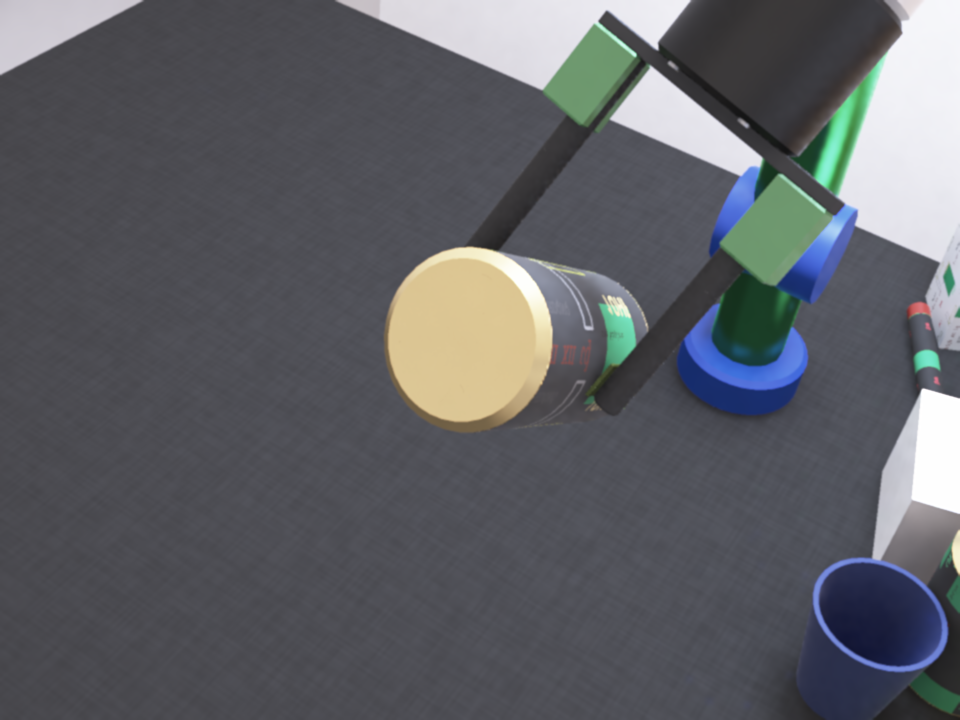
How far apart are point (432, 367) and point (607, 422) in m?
0.484

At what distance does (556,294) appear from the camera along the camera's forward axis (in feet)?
1.498

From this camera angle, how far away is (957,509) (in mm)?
781

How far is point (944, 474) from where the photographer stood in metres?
0.801

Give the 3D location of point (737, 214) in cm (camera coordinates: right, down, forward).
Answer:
(17.3, -9.8, 85.5)

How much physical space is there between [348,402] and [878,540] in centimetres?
37.8

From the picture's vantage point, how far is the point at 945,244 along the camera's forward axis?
1.427 metres

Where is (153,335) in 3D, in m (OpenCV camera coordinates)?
(-0.242, -0.018, 0.943)

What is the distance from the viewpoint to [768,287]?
0.879 metres

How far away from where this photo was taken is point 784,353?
94.4 centimetres

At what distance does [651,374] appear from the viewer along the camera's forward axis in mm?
483

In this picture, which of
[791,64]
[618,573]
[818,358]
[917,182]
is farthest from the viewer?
[917,182]

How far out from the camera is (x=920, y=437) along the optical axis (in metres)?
0.822

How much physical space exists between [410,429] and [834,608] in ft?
1.019

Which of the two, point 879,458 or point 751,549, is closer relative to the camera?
point 751,549

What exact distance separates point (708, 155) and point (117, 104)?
2.350 ft

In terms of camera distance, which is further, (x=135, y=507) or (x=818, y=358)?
(x=818, y=358)
